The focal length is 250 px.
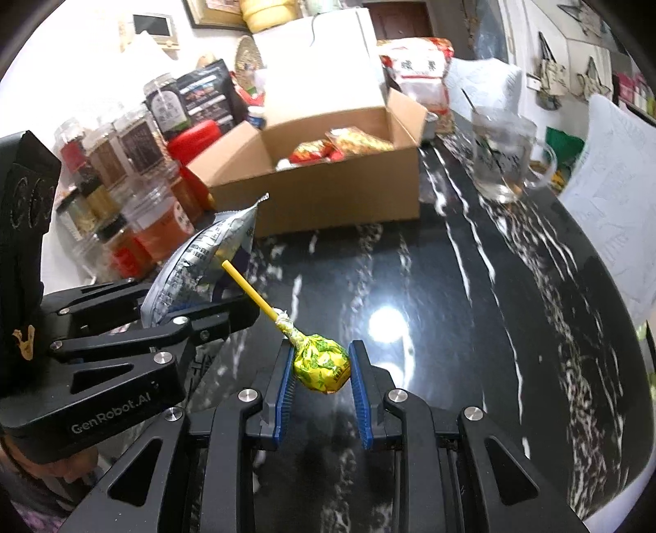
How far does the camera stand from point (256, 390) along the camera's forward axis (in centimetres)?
8.0

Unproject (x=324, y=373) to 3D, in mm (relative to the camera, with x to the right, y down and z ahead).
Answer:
(1, 40, 101)

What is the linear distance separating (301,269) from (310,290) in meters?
0.031

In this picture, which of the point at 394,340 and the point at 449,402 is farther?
the point at 394,340

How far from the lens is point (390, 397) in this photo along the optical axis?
3.00 inches

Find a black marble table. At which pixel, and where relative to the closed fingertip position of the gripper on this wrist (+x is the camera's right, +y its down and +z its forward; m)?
(472, 328), offset (0.114, 0.001, 0.039)

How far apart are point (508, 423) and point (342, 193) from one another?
0.252m

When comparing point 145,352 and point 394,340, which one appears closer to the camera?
point 145,352

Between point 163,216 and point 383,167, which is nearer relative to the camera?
point 383,167

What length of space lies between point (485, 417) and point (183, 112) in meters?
0.479

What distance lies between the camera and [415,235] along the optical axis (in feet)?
0.822

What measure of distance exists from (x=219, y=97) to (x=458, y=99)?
758 millimetres

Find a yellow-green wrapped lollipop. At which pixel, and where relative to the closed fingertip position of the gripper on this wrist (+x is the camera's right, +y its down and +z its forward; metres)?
[322,363], offset (-0.001, -0.001, -0.026)

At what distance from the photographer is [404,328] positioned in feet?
0.609

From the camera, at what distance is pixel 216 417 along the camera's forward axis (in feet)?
0.212

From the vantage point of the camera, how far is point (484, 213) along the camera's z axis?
250 mm

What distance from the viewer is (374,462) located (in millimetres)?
125

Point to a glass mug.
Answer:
(506, 158)

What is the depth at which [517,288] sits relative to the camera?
177mm

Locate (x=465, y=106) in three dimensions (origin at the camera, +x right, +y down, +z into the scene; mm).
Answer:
(465, -567, 582)
